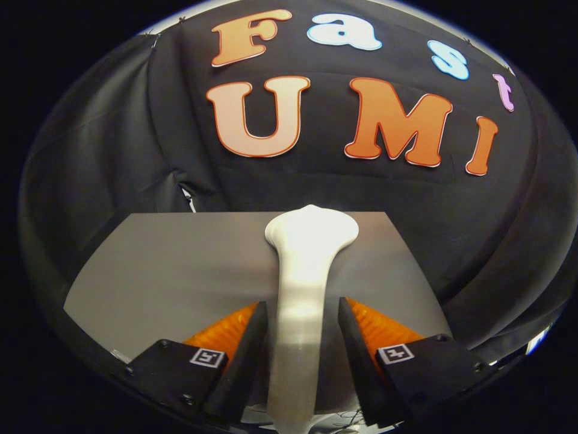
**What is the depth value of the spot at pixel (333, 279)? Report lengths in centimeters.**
Looks like 20.0 cm.

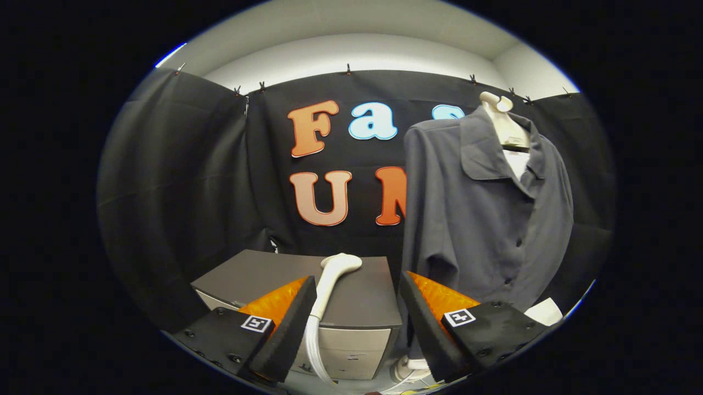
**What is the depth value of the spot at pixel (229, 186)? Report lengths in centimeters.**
Looks like 85.6 cm.

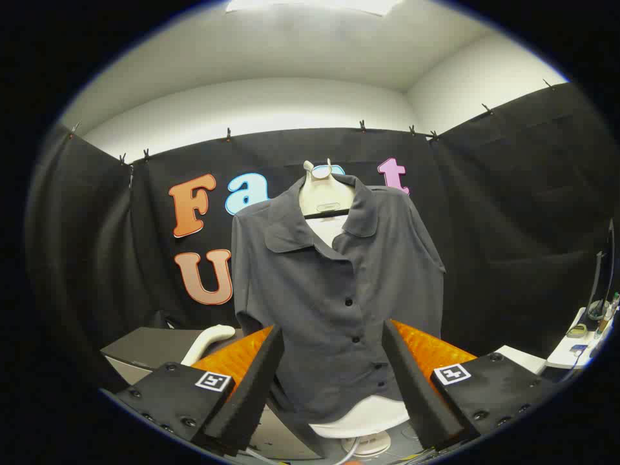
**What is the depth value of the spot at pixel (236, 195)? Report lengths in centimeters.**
Looks like 110.8 cm.

